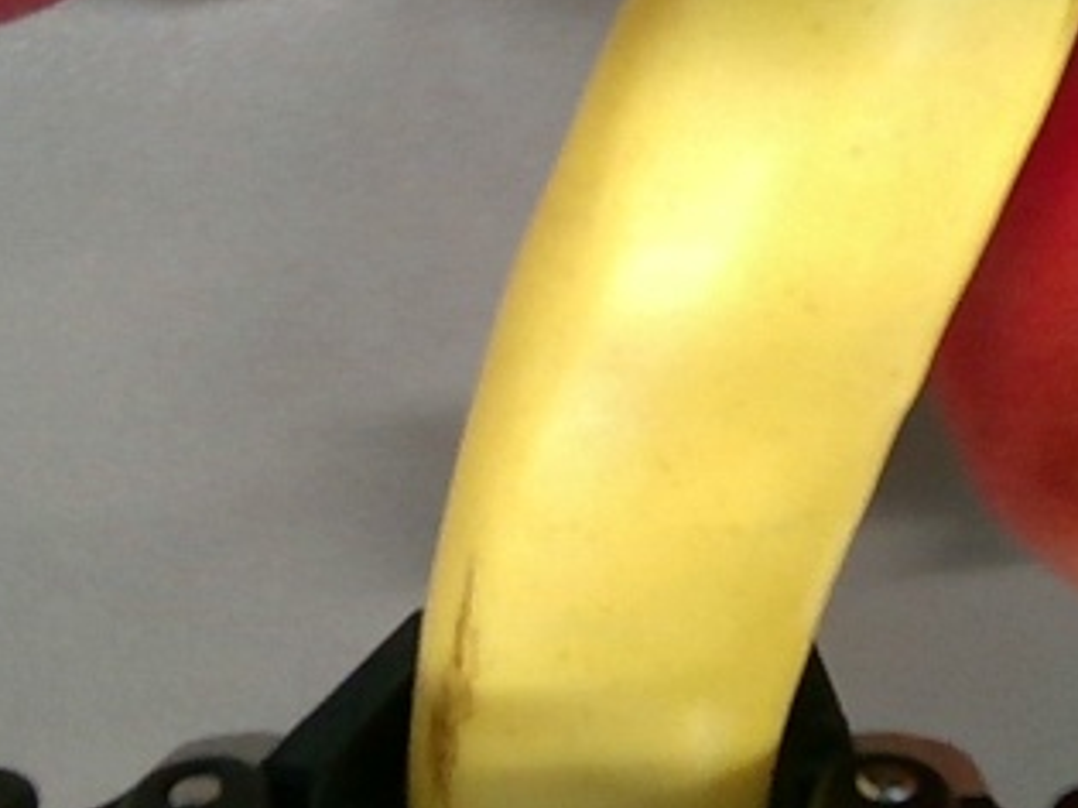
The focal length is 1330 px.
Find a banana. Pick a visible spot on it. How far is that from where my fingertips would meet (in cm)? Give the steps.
Where the fingertips would meet: at (598, 722), depth ≈ 16.4 cm
Banana: at (843, 35), depth ≈ 10.5 cm
Ahead = object depth - fingertip depth = 10.5 - 16.4 = -5.9 cm
Right of the fingertips ≈ 2.3 cm
Down from the fingertips ≈ -7.7 cm
Straight-line distance = √(ahead² + right² + down²) = √((-5.9)² + 2.3² + (-7.7)²) = 10.0 cm
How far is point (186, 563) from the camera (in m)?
0.21
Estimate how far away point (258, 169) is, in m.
0.19
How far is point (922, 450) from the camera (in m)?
0.20
